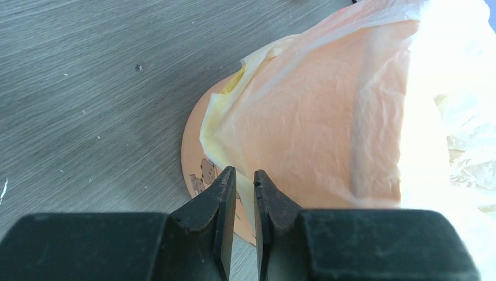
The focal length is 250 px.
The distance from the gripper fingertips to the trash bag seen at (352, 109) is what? 69 mm
